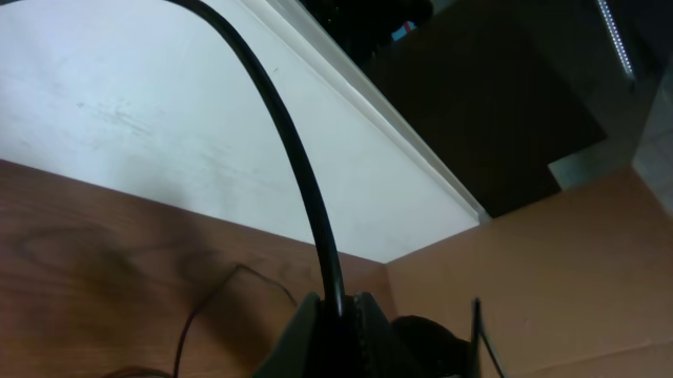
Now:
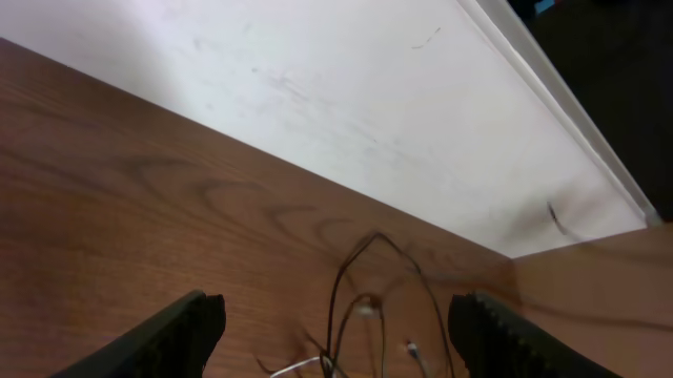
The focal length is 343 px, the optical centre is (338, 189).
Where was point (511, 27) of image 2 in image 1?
[344, 68]
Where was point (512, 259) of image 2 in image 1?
[385, 264]
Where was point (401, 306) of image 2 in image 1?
[278, 330]
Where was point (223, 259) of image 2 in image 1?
[54, 321]
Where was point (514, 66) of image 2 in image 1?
[351, 102]
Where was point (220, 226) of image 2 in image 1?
[49, 282]
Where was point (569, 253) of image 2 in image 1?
[428, 253]
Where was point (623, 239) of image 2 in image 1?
[464, 236]
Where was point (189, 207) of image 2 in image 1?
[0, 266]
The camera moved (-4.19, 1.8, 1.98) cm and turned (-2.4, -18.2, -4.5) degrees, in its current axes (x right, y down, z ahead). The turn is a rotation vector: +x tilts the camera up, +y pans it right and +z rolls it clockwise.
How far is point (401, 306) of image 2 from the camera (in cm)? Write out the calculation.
Same point in image 1: (278, 330)
Lens distortion: small
Without the rotation = (278, 330) rotated by (2.4, 18.2, 4.5) degrees = (378, 311)
Shift in x = 378 - 401 = -23 px
Pixels from centre = 378 - 338 = 40 px
Depth = (focal length × move right - pixels from centre × move ahead) / shift = (343 × (-4.19) - 40 × 1.98) / (-23) = (-1437.17 - 79.2) / (-23) = -1516.37 / (-23) = 65.9 cm
